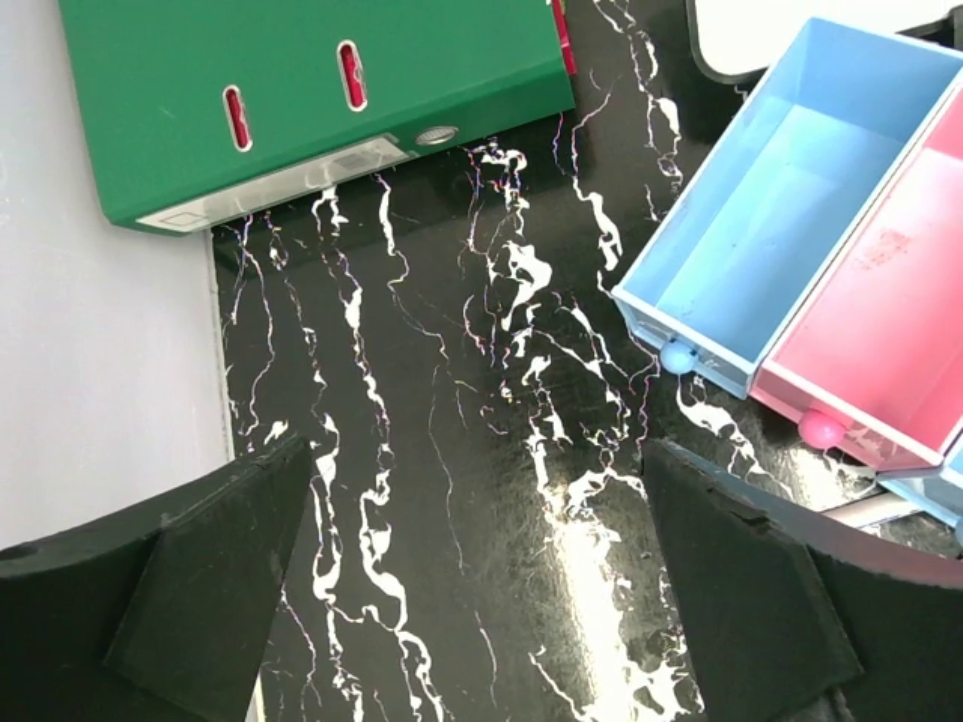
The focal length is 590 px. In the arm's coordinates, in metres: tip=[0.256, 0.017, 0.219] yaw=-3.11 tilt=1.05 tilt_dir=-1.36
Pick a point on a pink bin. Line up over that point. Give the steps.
Pink bin: at (864, 367)
Where the gripper would land: (584, 455)
Error right in the picture ~ 0.150 m
Error up in the picture ~ 0.047 m
Picture right, in the arm's axes = (cos(yaw), sin(yaw)) = (cos(-3.11), sin(-3.11)) = (-1.000, -0.032)
Picture up, in the arm's axes = (-sin(yaw), cos(yaw)) = (0.032, -1.000)
Move = error right * picture right + error up * picture up = 0.150 * (-1.000, -0.032) + 0.047 * (0.032, -1.000) = (-0.148, -0.052) m
New position = tip + move = (0.256, 0.017) + (-0.148, -0.052) = (0.108, -0.035) m
Length of the move = sqrt((-0.148)**2 + (-0.052)**2) = 0.157 m
Lined up before moving (within 0.02 m)? 0.157 >= 0.02, so no
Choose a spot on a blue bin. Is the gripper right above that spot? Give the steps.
Blue bin: at (817, 139)
Where the gripper would land: (584, 455)
Error right in the picture ~ 0.137 m
Error up in the picture ~ 0.180 m
Picture right, in the arm's axes = (cos(yaw), sin(yaw)) = (cos(-3.11), sin(-3.11)) = (-1.000, -0.032)
Picture up, in the arm's axes = (-sin(yaw), cos(yaw)) = (0.032, -1.000)
Move = error right * picture right + error up * picture up = 0.137 * (-1.000, -0.032) + 0.180 * (0.032, -1.000) = (-0.131, -0.184) m
New position = tip + move = (0.256, 0.017) + (-0.131, -0.184) = (0.125, -0.167) m
Length of the move = sqrt((-0.131)**2 + (-0.184)**2) = 0.226 m
Lined up (within 0.02 m)? 0.226 >= 0.02, so no
